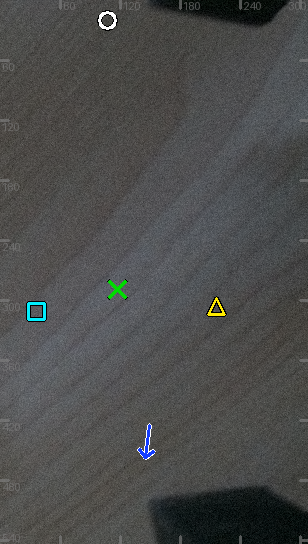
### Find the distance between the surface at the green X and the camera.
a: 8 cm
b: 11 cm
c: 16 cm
c

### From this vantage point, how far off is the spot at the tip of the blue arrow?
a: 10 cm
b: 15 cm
b

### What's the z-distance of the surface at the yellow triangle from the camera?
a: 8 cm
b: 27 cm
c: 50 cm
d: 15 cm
d

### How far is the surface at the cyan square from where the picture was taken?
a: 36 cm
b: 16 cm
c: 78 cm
b

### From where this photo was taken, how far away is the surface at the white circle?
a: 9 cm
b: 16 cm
b

